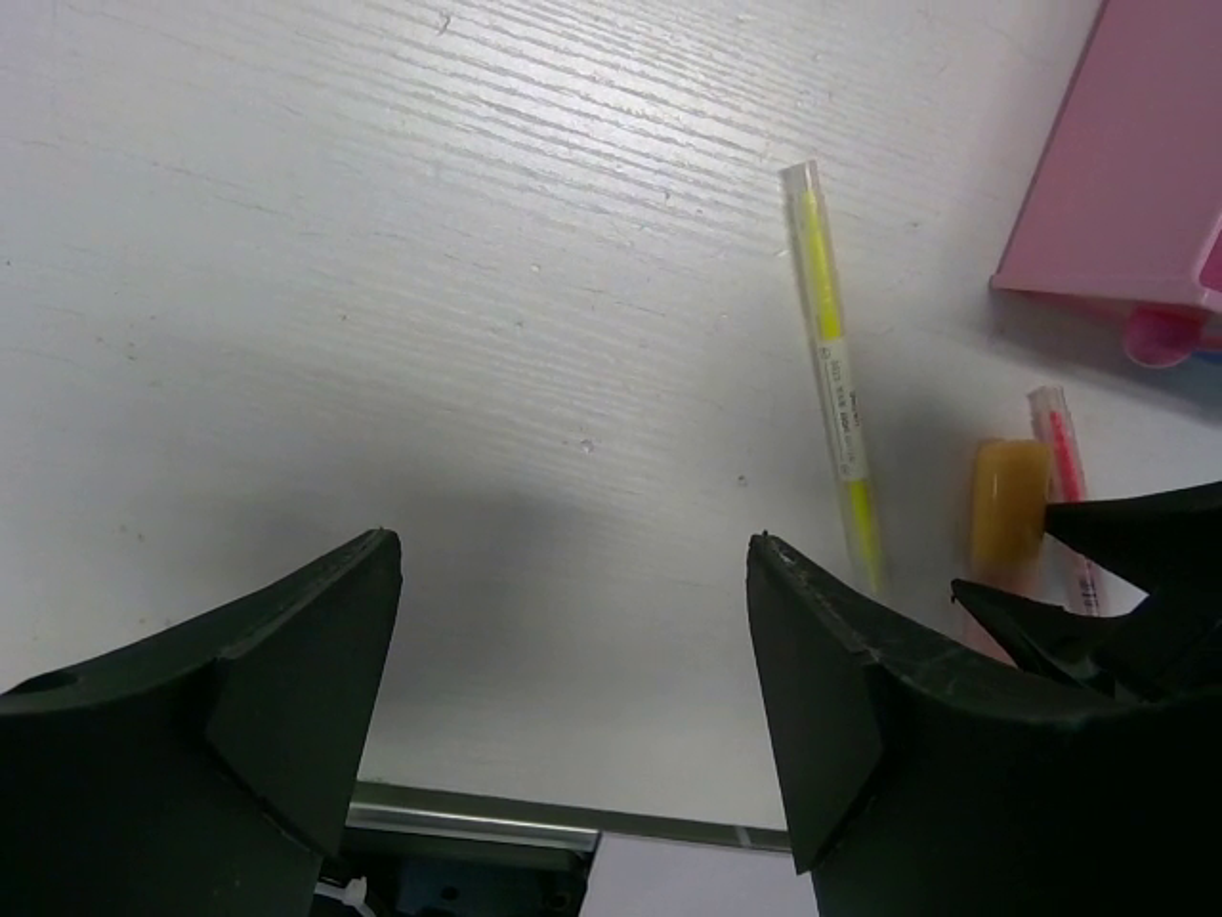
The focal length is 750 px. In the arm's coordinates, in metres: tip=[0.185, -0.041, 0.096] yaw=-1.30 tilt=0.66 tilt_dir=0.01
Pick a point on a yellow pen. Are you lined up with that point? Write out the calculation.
Yellow pen: pixel (799, 180)
Going straight down, the gripper lands at: (523, 450)
Offset right in the picture: about 0.085 m
Offset up in the picture: about 0.081 m
Picture right, in the arm's axes = (cos(yaw), sin(yaw)) = (cos(-1.30), sin(-1.30)) = (0.267, -0.964)
Picture up, in the arm's axes = (-sin(yaw), cos(yaw)) = (0.964, 0.267)
Move = offset right * picture right + offset up * picture up = 0.085 * (0.267, -0.964) + 0.081 * (0.964, 0.267) = (0.101, -0.060) m
Target = tip + move = (0.185, -0.041) + (0.101, -0.060) = (0.286, -0.101) m
Distance to move = sqrt(0.101^2 + (-0.060)^2) = 0.117 m
Lined up (within 0.02 m)? 0.117 >= 0.02, so no
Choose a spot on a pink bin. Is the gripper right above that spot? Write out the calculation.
Pink bin: pixel (1117, 230)
Going straight down, the gripper lands at: (523, 450)
Offset right in the picture: about 0.158 m
Offset up in the picture: about 0.066 m
Picture right, in the arm's axes = (cos(yaw), sin(yaw)) = (cos(-1.30), sin(-1.30)) = (0.267, -0.964)
Picture up, in the arm's axes = (-sin(yaw), cos(yaw)) = (0.964, 0.267)
Move = offset right * picture right + offset up * picture up = 0.158 * (0.267, -0.964) + 0.066 * (0.964, 0.267) = (0.106, -0.135) m
Target = tip + move = (0.185, -0.041) + (0.106, -0.135) = (0.291, -0.176) m
Distance to move = sqrt(0.106^2 + (-0.135)^2) = 0.172 m
Lined up (within 0.02 m)? 0.172 >= 0.02, so no
